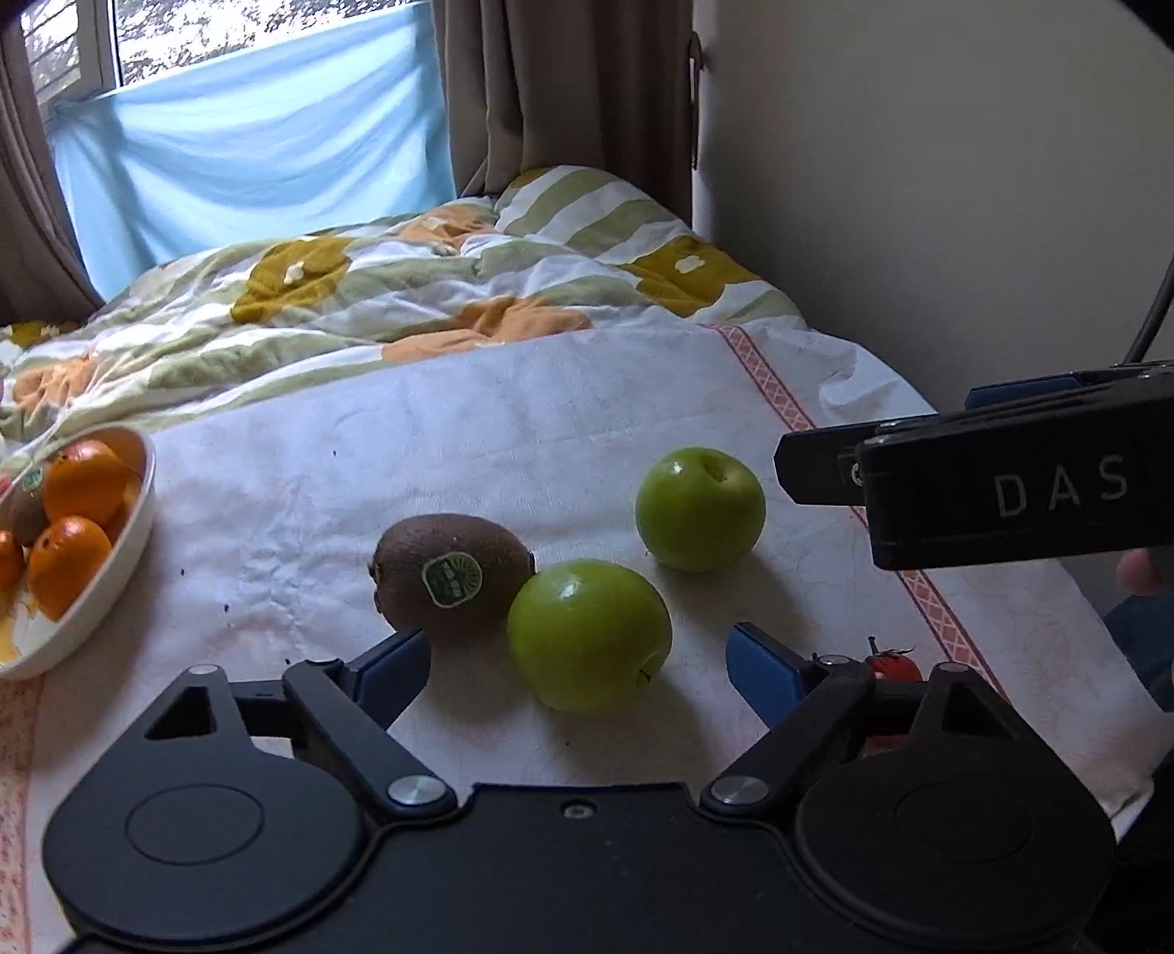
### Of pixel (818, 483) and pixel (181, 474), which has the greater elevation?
pixel (818, 483)

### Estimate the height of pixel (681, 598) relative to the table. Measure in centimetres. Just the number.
0.0

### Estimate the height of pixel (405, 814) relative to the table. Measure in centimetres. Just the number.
12.7

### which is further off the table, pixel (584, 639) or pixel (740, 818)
pixel (740, 818)

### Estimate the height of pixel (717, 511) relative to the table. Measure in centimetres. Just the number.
3.9

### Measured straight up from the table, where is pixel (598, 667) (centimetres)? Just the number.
3.7

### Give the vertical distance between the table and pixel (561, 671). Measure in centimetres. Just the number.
3.6

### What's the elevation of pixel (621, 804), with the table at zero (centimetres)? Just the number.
12.4

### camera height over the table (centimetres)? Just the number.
19.4

